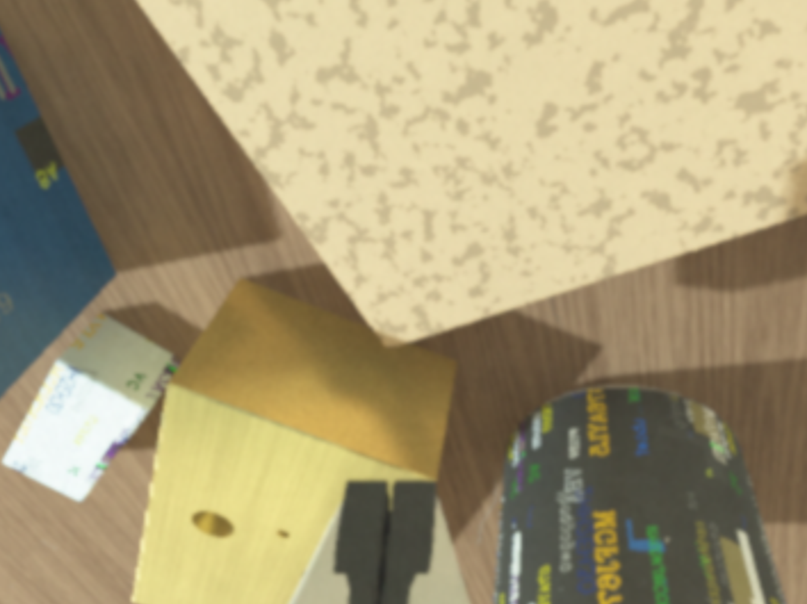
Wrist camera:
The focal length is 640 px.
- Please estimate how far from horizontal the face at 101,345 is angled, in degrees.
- 90 degrees
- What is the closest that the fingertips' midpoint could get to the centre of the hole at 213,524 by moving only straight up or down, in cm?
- 8.3 cm
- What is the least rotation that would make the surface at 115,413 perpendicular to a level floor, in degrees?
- 90 degrees
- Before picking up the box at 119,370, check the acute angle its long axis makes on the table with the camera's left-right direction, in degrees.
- 54 degrees
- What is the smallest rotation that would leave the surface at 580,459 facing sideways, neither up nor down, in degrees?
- 0 degrees
